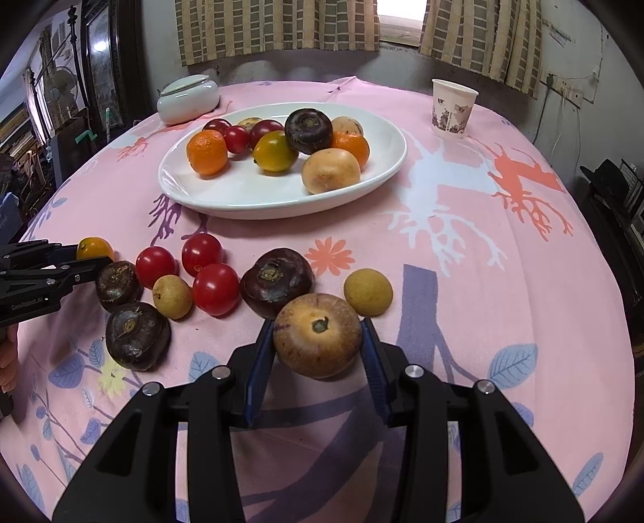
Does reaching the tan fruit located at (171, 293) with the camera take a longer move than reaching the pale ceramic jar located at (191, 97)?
no
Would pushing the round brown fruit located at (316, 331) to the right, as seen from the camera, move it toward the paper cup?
yes
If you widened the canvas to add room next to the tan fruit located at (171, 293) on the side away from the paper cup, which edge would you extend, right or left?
left
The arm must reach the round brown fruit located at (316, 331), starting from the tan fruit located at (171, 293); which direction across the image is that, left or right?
right
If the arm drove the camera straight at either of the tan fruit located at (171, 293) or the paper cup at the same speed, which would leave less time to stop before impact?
the tan fruit
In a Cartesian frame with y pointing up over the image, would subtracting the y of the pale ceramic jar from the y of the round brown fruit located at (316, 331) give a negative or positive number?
negative
